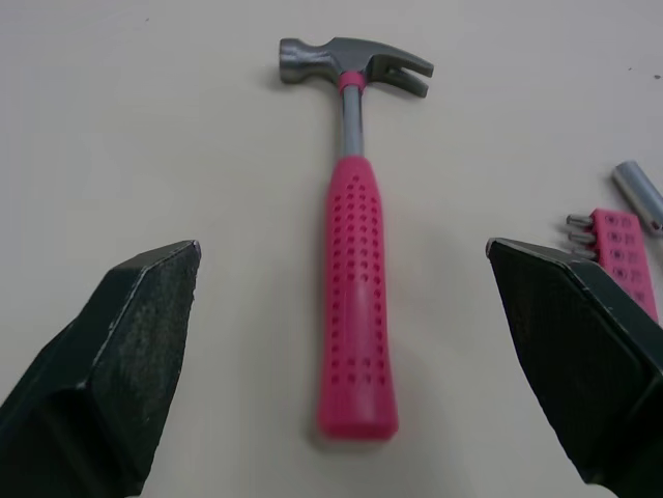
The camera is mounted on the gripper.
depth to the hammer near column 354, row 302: 132 mm.
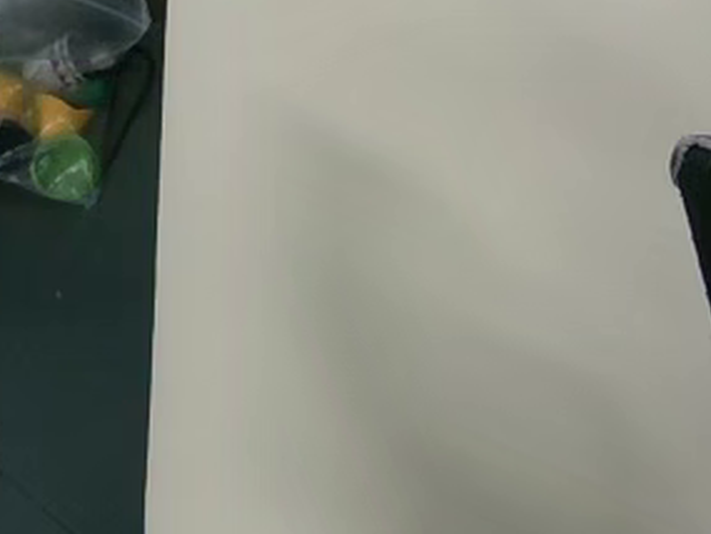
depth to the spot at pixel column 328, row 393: 146 mm.
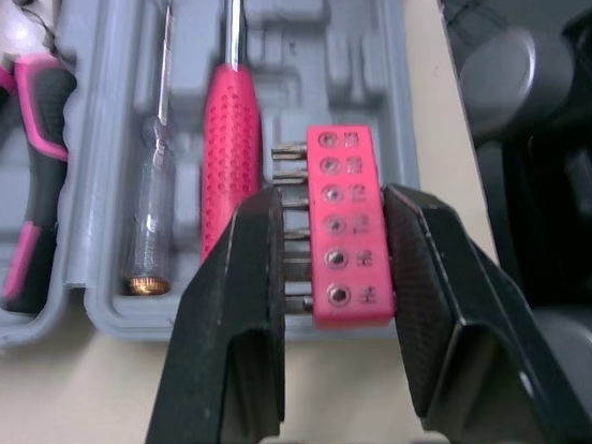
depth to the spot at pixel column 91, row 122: 164 mm.
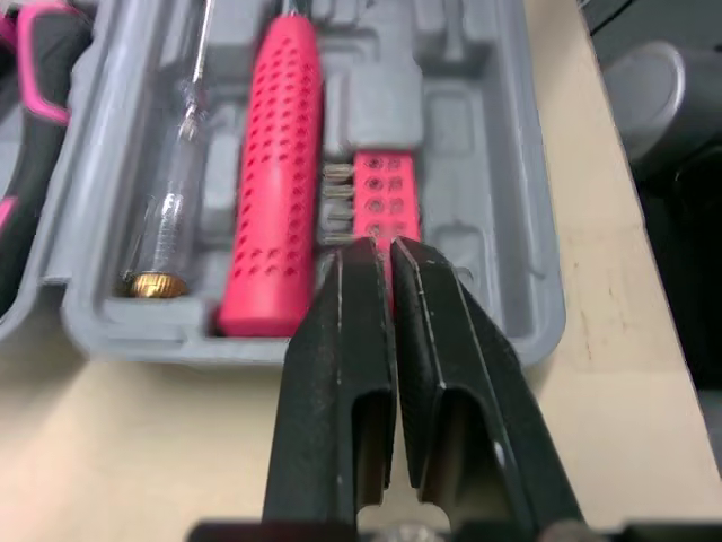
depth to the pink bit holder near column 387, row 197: 117 mm.
